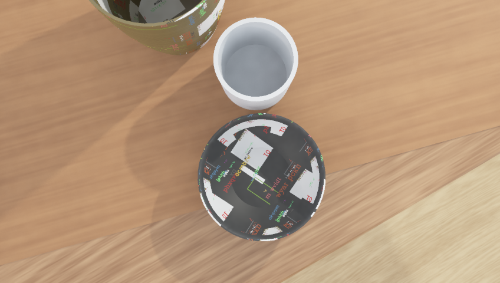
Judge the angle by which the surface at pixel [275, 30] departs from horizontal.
approx. 88 deg
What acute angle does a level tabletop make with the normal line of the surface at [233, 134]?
approx. 38 deg
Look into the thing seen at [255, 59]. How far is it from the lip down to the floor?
approx. 6.2 centimetres
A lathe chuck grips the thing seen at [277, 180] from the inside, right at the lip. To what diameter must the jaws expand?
approx. 9.1 centimetres
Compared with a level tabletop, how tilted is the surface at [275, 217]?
approx. 41 deg
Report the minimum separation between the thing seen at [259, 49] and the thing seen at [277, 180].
approx. 0.6 centimetres
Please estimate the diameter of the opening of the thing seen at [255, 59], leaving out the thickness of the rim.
approx. 5.2 centimetres
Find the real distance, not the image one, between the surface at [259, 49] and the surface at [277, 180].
approx. 10.5 centimetres
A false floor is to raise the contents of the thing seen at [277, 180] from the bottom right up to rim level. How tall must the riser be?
approx. 3.2 centimetres
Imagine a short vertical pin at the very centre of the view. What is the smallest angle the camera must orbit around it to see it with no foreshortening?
approx. 86 deg
